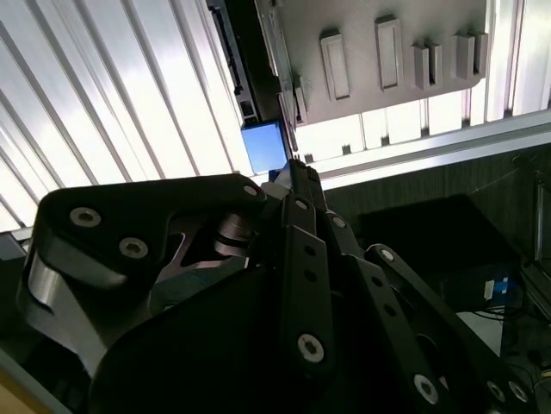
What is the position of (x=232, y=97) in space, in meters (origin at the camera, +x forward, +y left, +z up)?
(0.328, 0.041, 0.104)

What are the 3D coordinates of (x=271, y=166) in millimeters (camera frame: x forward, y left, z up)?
(190, 2, 21)

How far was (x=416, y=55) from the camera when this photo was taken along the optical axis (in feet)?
0.94

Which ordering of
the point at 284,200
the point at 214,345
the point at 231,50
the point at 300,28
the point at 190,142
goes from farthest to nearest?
1. the point at 190,142
2. the point at 300,28
3. the point at 231,50
4. the point at 284,200
5. the point at 214,345

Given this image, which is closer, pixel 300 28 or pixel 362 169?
pixel 300 28

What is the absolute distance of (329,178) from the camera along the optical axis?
14.71 inches

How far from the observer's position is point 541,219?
4.142ft

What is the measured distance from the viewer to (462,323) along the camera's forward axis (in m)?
0.10

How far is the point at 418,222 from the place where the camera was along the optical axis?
128.8cm

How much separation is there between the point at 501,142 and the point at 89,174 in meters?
0.44

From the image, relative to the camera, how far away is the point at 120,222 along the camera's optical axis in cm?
7.8

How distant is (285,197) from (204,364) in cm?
7.1

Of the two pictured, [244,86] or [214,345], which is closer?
[214,345]

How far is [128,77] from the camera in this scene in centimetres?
32.0

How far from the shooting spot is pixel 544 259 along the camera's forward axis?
4.387ft

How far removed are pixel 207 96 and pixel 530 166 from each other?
4.455 ft

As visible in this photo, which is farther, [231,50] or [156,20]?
[156,20]

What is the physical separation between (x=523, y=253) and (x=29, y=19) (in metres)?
1.72

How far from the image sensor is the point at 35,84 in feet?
1.07

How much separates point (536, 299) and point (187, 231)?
1.49 meters

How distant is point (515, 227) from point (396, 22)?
143.3 cm

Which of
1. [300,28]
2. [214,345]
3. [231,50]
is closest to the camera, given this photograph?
[214,345]

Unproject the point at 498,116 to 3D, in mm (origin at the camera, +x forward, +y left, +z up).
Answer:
(330, -219, 86)
